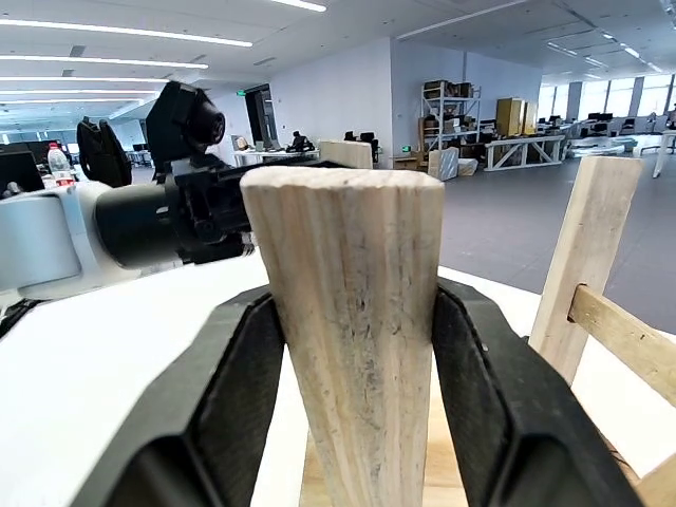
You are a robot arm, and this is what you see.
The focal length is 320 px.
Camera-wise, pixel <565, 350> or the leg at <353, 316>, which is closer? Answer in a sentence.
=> The nearer one is the leg at <353, 316>.
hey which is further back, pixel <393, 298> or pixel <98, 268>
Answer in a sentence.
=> Pixel <98, 268> sits farther back.
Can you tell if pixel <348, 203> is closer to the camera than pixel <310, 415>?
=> yes
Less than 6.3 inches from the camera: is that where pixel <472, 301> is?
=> yes
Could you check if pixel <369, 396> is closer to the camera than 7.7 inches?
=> yes
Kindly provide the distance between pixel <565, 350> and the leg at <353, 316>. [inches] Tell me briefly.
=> ~7.5 inches
